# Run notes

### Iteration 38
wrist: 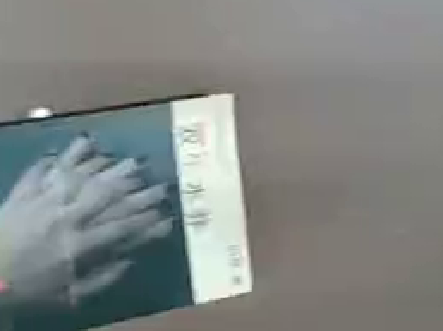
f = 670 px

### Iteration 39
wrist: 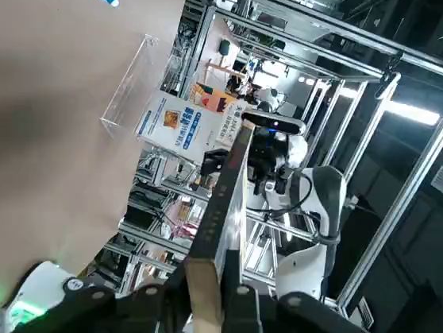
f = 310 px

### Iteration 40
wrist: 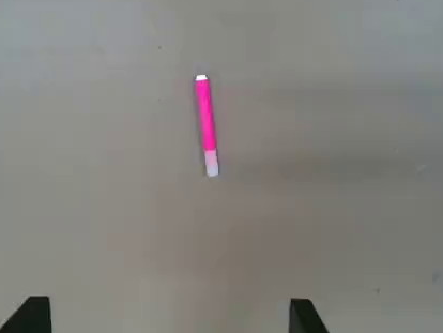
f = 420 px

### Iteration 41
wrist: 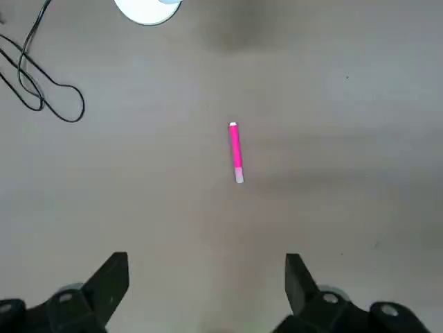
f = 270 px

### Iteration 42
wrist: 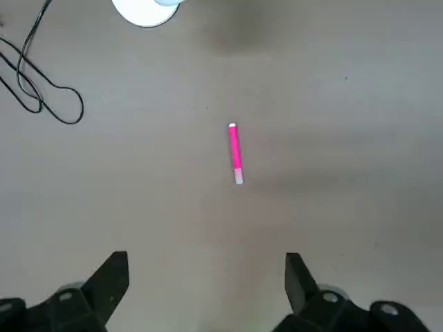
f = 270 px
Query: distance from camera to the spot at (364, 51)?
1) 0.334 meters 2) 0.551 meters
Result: 2
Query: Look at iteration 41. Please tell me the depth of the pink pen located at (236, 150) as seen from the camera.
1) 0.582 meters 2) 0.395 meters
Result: 1
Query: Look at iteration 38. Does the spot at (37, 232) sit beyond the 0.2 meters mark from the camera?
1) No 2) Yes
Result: 2
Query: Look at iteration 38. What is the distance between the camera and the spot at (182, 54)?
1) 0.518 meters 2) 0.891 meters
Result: 1
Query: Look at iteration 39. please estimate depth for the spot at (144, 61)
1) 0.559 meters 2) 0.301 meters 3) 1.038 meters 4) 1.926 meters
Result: 3
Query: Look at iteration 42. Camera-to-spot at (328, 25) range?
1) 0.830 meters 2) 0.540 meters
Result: 2
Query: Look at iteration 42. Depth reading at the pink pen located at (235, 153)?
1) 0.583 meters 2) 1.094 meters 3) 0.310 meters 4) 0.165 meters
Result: 1
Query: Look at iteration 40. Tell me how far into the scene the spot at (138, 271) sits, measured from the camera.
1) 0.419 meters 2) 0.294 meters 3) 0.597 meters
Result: 3
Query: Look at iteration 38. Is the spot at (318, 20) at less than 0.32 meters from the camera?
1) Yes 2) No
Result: 2
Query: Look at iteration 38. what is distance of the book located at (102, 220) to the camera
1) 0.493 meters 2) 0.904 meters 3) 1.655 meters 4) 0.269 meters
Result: 1
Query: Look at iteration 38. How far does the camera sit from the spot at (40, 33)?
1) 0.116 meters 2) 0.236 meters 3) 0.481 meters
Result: 3
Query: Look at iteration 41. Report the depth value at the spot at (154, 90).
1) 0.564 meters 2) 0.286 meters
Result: 1
